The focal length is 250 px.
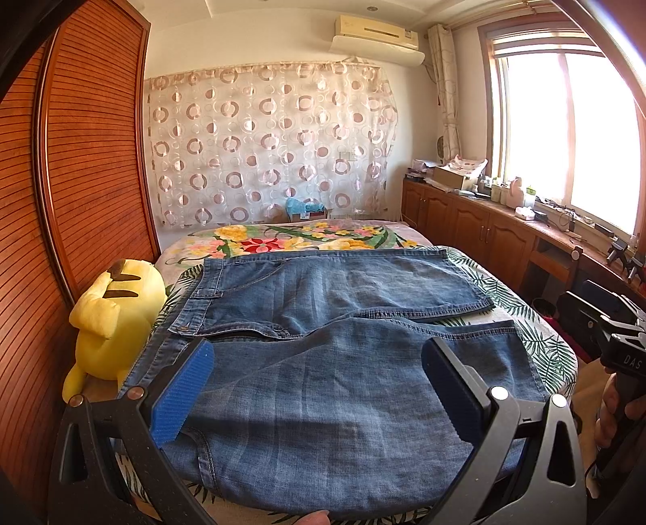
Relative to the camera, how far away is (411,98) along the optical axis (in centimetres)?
183.9

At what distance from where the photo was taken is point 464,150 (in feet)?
5.733

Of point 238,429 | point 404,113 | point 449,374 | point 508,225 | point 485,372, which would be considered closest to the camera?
point 449,374

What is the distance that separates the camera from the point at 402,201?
228.6cm

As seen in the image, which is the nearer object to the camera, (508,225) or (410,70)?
(508,225)

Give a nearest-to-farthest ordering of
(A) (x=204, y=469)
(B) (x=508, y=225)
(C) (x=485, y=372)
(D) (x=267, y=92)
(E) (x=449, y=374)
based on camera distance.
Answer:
(E) (x=449, y=374), (A) (x=204, y=469), (C) (x=485, y=372), (B) (x=508, y=225), (D) (x=267, y=92)

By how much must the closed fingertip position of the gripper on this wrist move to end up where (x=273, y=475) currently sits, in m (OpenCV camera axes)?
(-0.034, 0.124, 0.017)

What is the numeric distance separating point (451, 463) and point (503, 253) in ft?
4.950

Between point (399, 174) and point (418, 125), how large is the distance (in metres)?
0.552

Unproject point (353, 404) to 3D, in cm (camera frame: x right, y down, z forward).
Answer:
(3.4, 12.3, 21.0)

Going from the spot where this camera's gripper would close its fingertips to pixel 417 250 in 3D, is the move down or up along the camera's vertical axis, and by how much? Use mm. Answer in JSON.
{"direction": "up", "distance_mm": 84}

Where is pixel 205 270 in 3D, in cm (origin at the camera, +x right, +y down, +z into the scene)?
(-21.5, -0.4, 45.1)

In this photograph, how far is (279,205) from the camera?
2.092m

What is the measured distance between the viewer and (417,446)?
0.558ft

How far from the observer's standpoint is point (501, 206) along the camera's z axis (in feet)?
4.374

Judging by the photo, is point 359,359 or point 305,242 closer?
point 359,359

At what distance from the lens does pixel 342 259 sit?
49.5 centimetres

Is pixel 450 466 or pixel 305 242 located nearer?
pixel 450 466

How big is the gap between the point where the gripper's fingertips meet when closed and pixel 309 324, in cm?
19.7

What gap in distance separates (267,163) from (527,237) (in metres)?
1.945

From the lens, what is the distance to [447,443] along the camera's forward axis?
6.47 inches

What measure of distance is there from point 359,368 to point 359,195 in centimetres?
211.4

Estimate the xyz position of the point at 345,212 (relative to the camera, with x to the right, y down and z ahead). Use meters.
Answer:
(0.250, -0.548, 2.214)

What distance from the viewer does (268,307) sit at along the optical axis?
0.362m

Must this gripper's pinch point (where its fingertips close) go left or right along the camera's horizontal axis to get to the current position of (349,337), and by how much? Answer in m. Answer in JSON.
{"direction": "right", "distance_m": 0.034}

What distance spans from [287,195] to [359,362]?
2.001 metres

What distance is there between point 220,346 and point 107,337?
335 millimetres
